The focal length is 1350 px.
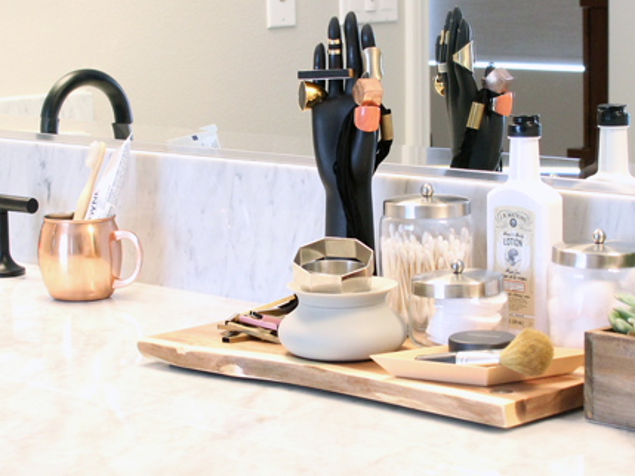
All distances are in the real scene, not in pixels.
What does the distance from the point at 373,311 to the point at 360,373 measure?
0.26ft

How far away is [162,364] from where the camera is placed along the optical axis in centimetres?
143

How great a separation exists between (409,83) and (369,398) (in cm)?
39

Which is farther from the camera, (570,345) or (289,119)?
(289,119)

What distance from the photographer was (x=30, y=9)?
2.09 metres

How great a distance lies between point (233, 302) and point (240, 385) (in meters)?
0.40

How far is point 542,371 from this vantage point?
4.04 ft

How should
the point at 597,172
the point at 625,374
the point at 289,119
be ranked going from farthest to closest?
the point at 289,119 > the point at 597,172 > the point at 625,374

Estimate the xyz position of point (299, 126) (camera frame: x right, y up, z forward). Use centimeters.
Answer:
(-2, 14, 172)

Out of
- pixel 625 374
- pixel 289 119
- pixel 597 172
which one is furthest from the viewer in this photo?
pixel 289 119

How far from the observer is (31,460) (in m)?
1.13

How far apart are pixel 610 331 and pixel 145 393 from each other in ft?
1.47

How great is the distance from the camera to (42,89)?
207 cm

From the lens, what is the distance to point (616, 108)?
1.30 m

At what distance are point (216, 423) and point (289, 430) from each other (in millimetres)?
70

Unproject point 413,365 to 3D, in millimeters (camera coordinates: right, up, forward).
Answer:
(90, -120, 1277)

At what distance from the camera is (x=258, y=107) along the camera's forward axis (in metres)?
1.76

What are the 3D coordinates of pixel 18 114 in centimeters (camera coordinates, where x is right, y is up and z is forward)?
(-47, 19, 210)

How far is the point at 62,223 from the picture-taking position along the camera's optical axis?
1721mm

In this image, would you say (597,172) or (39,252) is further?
(39,252)

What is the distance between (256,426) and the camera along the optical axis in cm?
122

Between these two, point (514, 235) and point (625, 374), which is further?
point (514, 235)

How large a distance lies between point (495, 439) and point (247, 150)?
705mm
